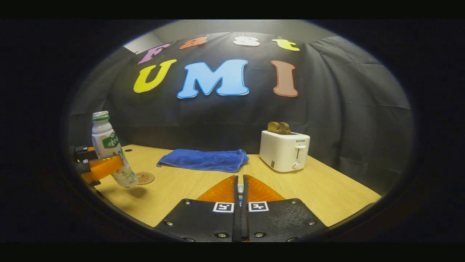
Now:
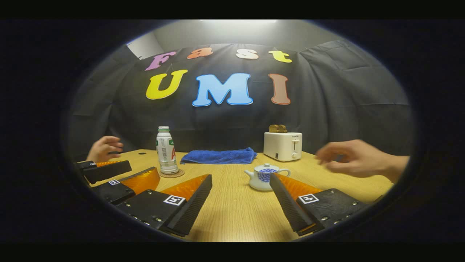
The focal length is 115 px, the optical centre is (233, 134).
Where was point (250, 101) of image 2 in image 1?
[246, 91]
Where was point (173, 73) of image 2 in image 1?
[161, 64]
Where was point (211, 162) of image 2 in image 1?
[190, 167]
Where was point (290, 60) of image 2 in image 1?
[298, 49]
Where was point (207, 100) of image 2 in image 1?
[194, 90]
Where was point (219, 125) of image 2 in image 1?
[207, 120]
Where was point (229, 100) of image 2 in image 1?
[219, 90]
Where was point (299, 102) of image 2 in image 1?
[308, 95]
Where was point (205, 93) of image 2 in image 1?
[192, 83]
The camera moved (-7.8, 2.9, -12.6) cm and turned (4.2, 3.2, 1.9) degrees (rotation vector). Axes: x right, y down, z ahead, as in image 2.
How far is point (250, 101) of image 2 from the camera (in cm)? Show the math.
Match in image 1: (246, 91)
Lens distortion: too large to triangulate
Depth by eye ≈ 66.4 cm
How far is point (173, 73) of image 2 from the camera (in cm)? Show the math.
Match in image 1: (161, 64)
Lens distortion: too large to triangulate
Depth by eye ≈ 67.1 cm
